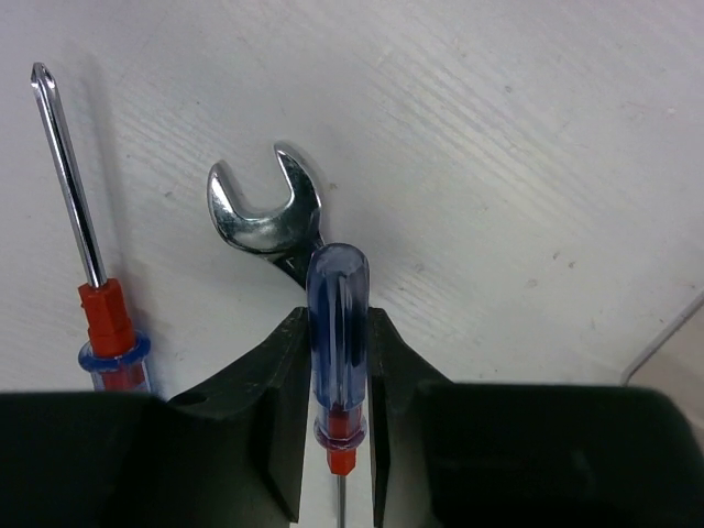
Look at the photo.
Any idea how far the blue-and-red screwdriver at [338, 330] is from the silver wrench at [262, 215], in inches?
I'd say 1.8in.
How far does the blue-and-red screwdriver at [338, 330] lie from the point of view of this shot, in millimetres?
Roughly 136mm from the viewpoint.
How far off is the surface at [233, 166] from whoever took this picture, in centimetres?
Approximately 14.1cm.
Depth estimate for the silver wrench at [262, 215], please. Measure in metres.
Somewhere near 0.146m.
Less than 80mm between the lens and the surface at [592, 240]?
no
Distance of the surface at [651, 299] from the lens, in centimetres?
It's 16.7cm away.
